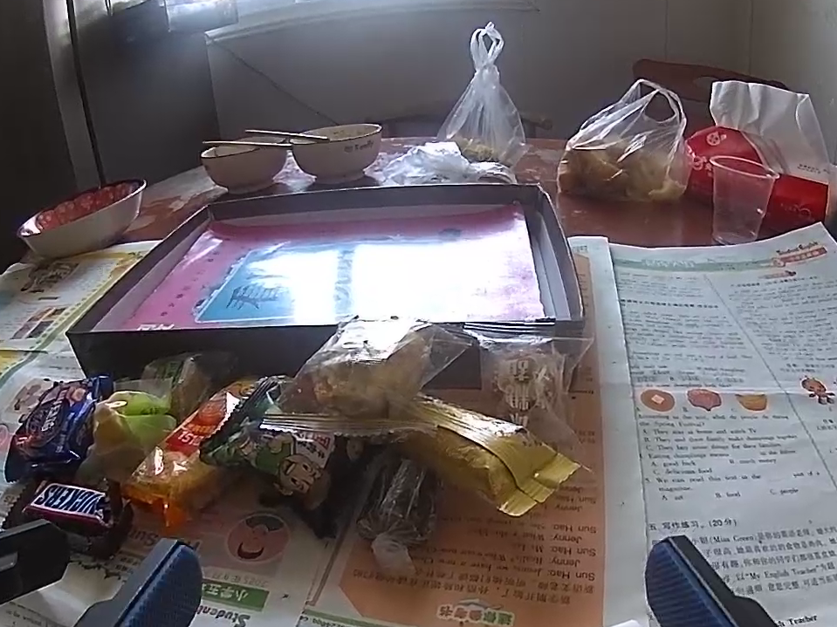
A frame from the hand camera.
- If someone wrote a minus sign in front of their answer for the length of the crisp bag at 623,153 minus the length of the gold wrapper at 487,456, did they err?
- yes
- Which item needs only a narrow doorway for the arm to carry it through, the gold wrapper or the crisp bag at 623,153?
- the gold wrapper
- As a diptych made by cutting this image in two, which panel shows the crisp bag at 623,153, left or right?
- right
